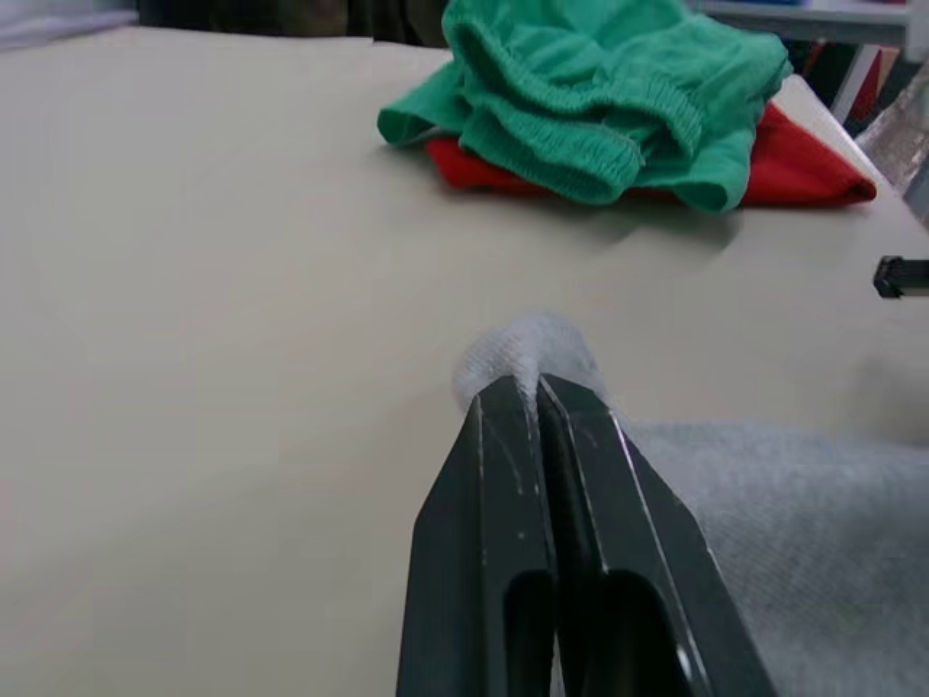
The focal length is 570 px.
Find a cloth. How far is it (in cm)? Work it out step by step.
Pixel: (595, 100)
Edge pixels: (451, 45), (752, 138)
Span in the image = sqrt((752 - 451)^2 + (138 - 45)^2) = 315 px
True span ≈ 17.1 cm
Distance = focal length * true span / span in the image = 570 * 17.1 / 315 = 30.9 cm
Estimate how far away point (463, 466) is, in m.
0.070
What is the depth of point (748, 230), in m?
0.295
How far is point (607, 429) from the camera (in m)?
0.073
